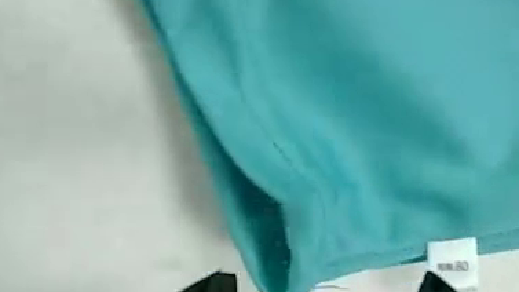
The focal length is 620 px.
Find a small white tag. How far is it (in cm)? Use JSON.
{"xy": [454, 261], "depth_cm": 19.0}
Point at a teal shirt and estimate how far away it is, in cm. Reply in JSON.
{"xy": [420, 54], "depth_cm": 16.4}
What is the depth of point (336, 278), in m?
0.192
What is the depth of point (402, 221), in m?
0.185
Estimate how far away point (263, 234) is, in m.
0.185
